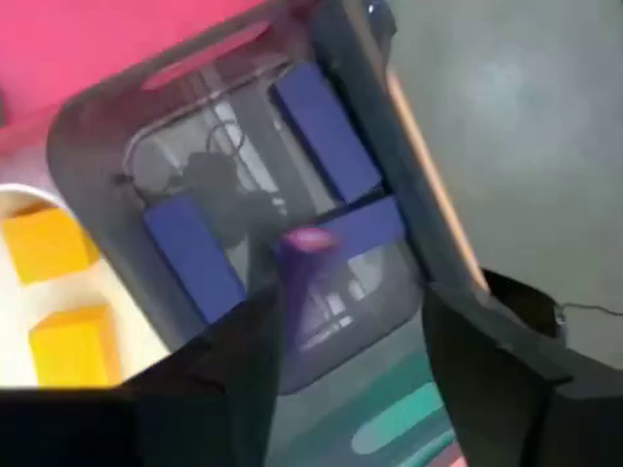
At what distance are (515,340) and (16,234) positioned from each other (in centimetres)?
19.9

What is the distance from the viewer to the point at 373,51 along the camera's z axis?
17.6cm

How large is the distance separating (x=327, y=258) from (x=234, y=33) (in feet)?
0.405

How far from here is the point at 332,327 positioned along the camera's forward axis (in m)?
0.257

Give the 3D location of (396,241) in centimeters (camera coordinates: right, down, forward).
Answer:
(5.1, 0.5, 25.7)

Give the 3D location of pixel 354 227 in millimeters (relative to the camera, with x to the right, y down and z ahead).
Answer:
(24, -3, 234)

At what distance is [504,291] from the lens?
275mm

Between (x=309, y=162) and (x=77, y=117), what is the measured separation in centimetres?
12.6

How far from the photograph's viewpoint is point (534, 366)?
0.216 feet

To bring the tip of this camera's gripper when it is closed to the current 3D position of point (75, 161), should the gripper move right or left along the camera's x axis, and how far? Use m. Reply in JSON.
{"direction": "left", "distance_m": 0.093}

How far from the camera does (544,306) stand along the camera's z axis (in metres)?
0.268

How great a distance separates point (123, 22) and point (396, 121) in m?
0.145

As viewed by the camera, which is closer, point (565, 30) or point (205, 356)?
point (205, 356)

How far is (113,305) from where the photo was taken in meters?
0.224

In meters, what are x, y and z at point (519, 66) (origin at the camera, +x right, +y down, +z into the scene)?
(0.577, -0.462, 1.169)

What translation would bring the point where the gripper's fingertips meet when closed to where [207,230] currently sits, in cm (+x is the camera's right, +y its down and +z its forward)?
(-6.3, -2.0, 10.6)

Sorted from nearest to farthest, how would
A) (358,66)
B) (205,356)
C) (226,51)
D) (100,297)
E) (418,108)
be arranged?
(205,356)
(226,51)
(358,66)
(100,297)
(418,108)

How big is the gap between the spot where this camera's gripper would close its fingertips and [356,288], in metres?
0.150

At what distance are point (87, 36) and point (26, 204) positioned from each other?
9.0cm

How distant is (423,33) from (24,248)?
112.8cm

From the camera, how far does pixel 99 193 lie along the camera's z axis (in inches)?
6.44

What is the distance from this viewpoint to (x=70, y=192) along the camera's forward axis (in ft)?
0.469

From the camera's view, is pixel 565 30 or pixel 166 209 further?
pixel 565 30

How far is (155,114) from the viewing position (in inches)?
8.38

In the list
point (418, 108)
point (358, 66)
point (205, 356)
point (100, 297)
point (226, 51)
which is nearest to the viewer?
point (205, 356)

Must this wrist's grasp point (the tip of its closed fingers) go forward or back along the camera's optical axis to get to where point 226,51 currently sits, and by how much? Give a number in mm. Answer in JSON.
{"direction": "forward", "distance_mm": 62}
